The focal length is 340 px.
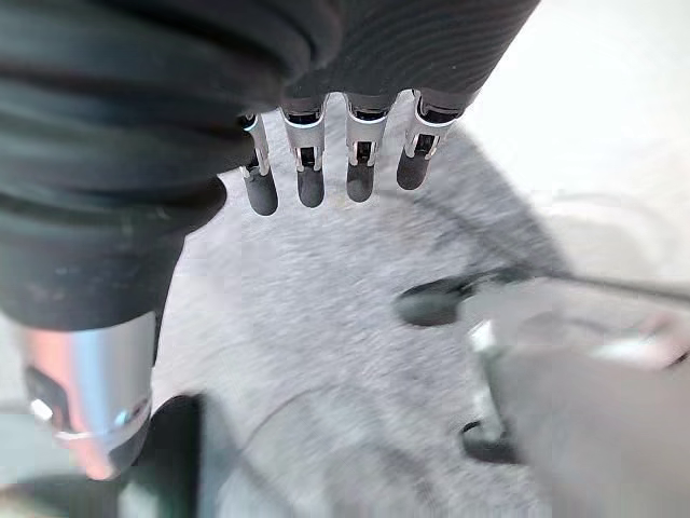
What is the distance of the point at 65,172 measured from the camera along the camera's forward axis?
3.9 centimetres

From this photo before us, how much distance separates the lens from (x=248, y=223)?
0.640m

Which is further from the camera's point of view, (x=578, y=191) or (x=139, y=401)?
(x=578, y=191)

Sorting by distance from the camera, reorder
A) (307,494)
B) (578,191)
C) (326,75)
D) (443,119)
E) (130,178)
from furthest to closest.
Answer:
(307,494)
(578,191)
(443,119)
(326,75)
(130,178)

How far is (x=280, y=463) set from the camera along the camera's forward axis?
66.3cm

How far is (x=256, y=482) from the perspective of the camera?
681mm

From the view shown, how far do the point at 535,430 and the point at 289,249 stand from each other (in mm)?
518

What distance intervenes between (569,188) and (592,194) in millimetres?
32

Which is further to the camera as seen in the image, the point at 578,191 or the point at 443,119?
the point at 578,191

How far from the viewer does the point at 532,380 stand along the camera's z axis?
0.167m

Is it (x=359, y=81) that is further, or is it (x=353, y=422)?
(x=353, y=422)

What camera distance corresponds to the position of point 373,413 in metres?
0.607

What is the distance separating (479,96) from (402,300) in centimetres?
34.3

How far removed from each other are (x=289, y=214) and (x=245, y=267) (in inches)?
5.20

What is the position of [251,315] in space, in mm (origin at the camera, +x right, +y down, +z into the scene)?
(-149, 76, 651)

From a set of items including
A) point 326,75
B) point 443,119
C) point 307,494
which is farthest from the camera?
point 307,494

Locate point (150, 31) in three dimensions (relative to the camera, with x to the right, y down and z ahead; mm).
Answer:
(-19, -26, 37)

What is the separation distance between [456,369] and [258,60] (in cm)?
59.3

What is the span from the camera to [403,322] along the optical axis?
0.583 m

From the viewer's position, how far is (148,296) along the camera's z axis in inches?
2.19

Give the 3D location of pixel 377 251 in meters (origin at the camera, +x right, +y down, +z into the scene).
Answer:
(0.083, -0.042, 0.585)

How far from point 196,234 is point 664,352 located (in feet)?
2.190

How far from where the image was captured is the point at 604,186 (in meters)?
0.503
